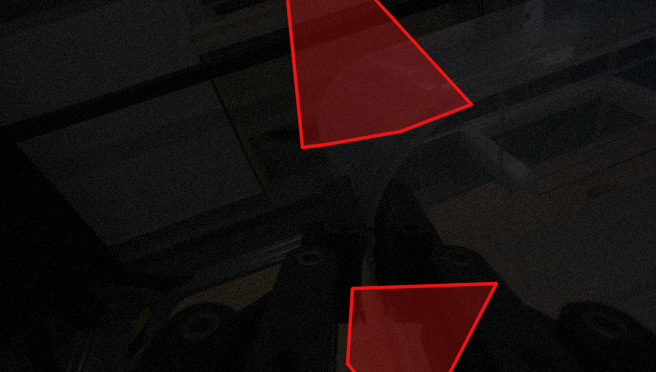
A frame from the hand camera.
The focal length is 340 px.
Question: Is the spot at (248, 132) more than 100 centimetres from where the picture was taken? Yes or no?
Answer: Yes.

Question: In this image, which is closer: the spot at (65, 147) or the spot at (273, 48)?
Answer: The spot at (273, 48).

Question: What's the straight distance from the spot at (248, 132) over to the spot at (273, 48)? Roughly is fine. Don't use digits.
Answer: Fifty-one centimetres.

